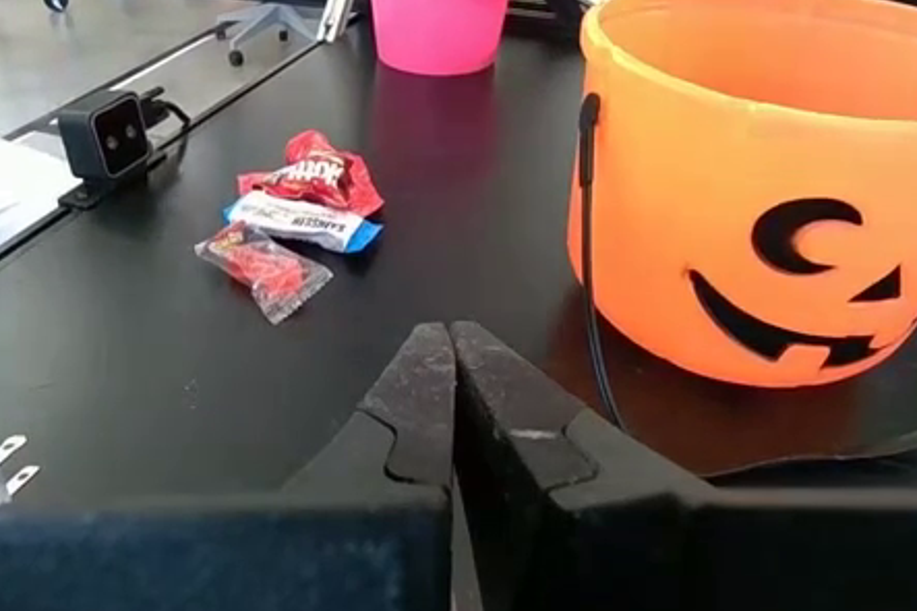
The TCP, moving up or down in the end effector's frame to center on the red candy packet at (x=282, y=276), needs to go 7.6 centimeters down.
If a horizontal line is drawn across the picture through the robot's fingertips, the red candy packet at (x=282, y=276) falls above it.
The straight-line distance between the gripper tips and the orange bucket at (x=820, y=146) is 16.7 centimeters.
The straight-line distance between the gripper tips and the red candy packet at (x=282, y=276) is 23.6 centimeters.
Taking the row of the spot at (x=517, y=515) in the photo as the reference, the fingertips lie above it.
